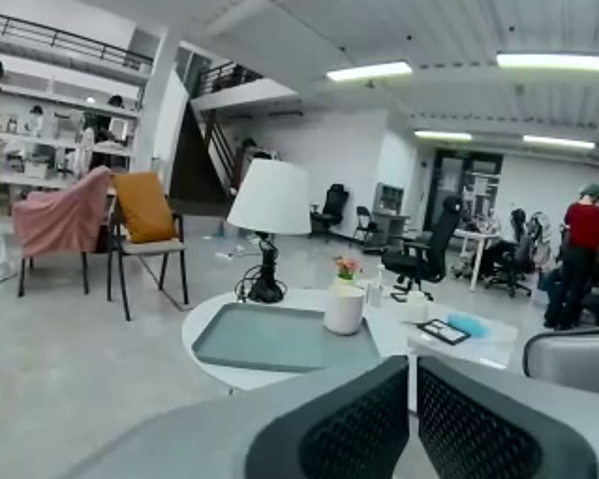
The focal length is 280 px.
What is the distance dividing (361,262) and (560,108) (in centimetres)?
387.2

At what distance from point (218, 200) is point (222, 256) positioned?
3.465 meters

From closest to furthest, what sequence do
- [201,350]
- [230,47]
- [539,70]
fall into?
[201,350] → [539,70] → [230,47]

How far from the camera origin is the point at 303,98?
5.574 metres

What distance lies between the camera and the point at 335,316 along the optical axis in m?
0.605

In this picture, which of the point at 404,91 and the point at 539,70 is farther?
the point at 404,91

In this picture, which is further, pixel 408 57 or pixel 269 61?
pixel 269 61

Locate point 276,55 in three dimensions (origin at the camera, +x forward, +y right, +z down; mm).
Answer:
(3996, -506, -2732)

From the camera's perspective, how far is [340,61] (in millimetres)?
3691

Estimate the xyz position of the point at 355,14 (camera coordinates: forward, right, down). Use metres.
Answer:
(2.475, 0.407, -2.356)

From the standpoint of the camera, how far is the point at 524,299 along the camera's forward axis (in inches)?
110.06

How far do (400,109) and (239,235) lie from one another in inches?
144.42

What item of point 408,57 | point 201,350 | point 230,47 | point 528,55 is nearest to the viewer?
point 201,350

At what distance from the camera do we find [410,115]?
16.177 feet

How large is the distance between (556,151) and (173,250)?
5428 millimetres

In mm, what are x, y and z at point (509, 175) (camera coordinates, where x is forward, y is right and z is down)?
(3886, 3541, -1116)

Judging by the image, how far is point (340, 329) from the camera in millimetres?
601

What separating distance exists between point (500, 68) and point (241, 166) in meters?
5.398

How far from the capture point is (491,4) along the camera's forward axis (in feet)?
5.202

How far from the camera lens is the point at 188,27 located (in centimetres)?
342.0

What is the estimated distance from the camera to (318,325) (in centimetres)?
65.6

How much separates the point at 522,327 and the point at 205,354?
2770 mm

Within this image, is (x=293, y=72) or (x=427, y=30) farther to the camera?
(x=293, y=72)
